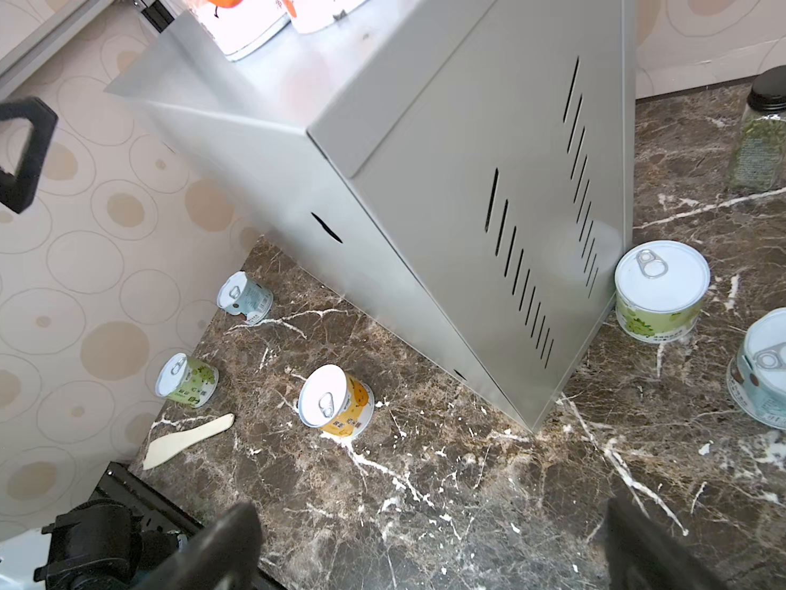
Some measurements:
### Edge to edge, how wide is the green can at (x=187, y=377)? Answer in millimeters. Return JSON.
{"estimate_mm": 96}

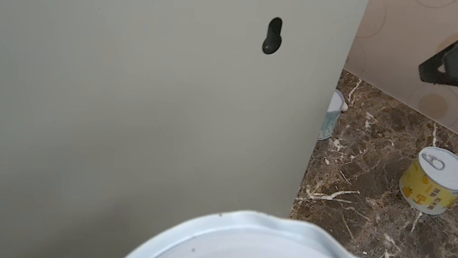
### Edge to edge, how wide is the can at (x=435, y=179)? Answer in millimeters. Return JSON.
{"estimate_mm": 97}

